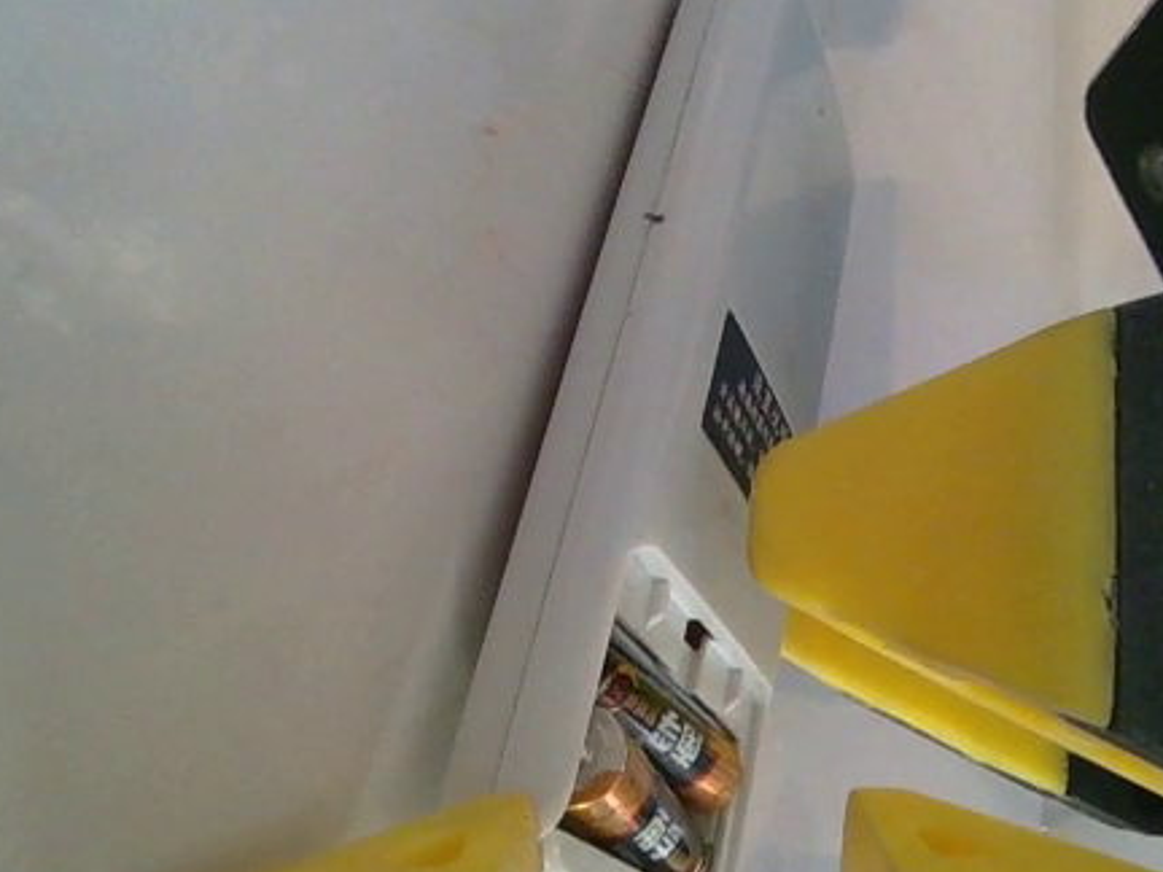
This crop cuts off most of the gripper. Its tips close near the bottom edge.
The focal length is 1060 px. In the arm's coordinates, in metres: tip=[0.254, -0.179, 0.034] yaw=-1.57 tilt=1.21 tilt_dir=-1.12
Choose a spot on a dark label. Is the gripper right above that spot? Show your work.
Dark label: pixel (744, 421)
Going straight down, the gripper lands at: (560, 821)
Error right in the picture ≈ 0.043 m
Error up in the picture ≈ 0.037 m
Picture right, in the arm's axes = (cos(yaw), sin(yaw)) = (cos(-1.57), sin(-1.57)) = (0.001, -1.000)
Picture up, in the arm's axes = (-sin(yaw), cos(yaw)) = (1.000, 0.001)
Move = error right * picture right + error up * picture up = 0.043 * (0.001, -1.000) + 0.037 * (1.000, 0.001) = (0.037, -0.043) m
New position = tip + move = (0.254, -0.179) + (0.037, -0.043) = (0.291, -0.222) m
Length of the move = sqrt(0.037^2 + (-0.043)^2) = 0.057 m
Lined up (within 0.02 m)? 0.057 >= 0.02, so no
